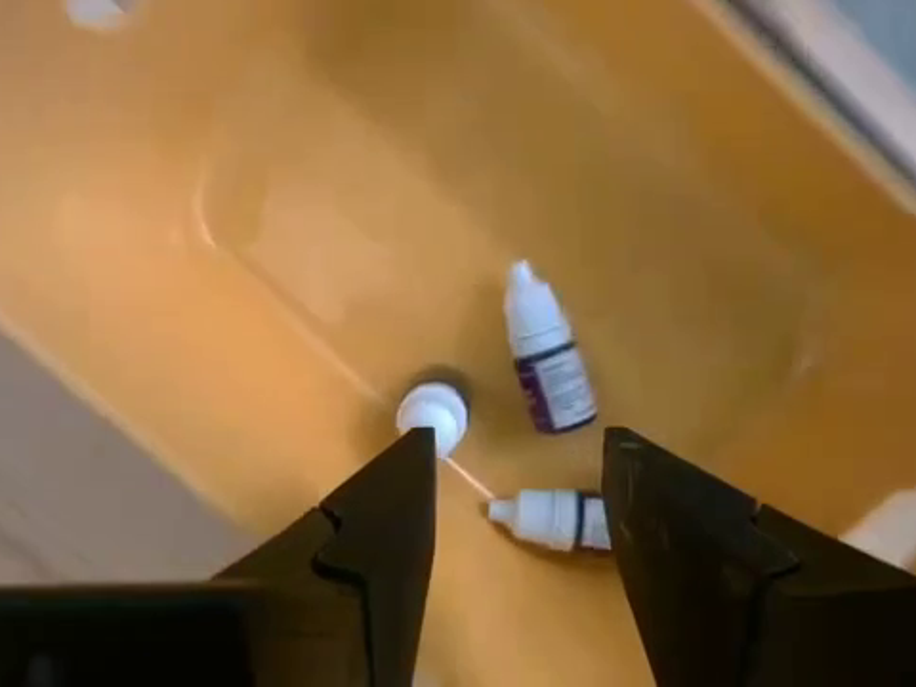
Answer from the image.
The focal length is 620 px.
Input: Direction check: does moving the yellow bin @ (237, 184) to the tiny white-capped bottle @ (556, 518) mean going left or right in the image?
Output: Right
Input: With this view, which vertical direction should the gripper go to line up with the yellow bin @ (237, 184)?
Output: Up
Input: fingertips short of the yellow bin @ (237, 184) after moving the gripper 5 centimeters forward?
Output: Yes
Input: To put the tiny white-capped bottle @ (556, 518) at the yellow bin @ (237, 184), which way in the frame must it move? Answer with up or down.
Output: Up
